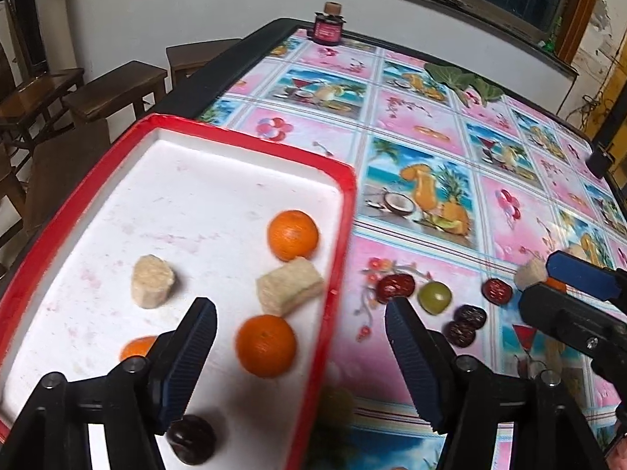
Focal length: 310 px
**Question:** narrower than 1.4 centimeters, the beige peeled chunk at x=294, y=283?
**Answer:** No.

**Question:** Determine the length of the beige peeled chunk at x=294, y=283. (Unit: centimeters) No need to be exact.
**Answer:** 4 centimeters.

